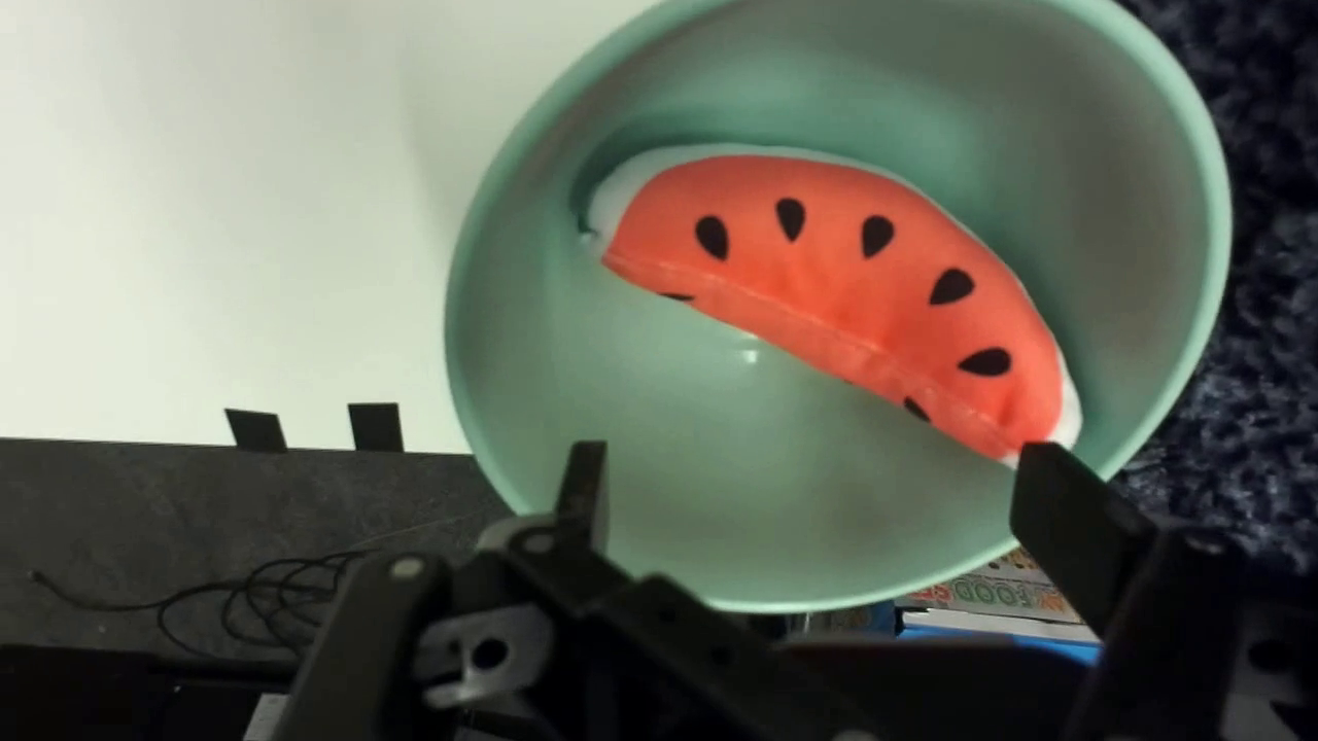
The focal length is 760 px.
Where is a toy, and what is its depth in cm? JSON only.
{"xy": [844, 300], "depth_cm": 18.9}
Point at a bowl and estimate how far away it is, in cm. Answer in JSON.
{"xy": [670, 444], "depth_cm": 22.6}
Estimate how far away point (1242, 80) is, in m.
0.16
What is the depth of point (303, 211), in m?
0.23
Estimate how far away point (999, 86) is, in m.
0.17
